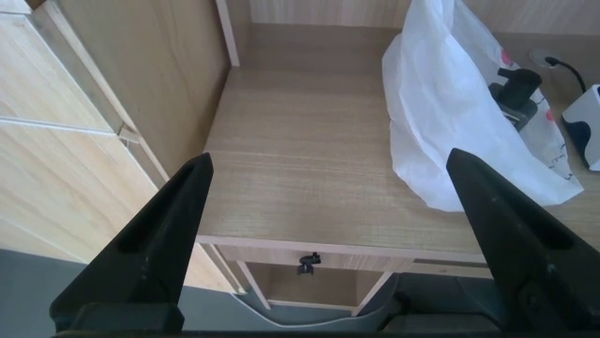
Estimate how far from the lens pixel (114, 157) is.
Answer:
0.371 meters.
From pixel (514, 78), how far is pixel (215, 76)?
Answer:
0.432 meters.
So how far away from us is pixel (514, 78) in this picture?
Answer:
0.349 meters.
Tell me the distance from the viewpoint to pixel (369, 174).
Answer:
0.429 meters.
Depth comparison between pixel (217, 60) and pixel (139, 127): which is farther?
Answer:
Pixel (217, 60).
Camera distance of pixel (53, 228)?
Answer:
0.674 meters.
Compute the depth of pixel (215, 76) in camera coordinates.
Answer:
0.527 meters.
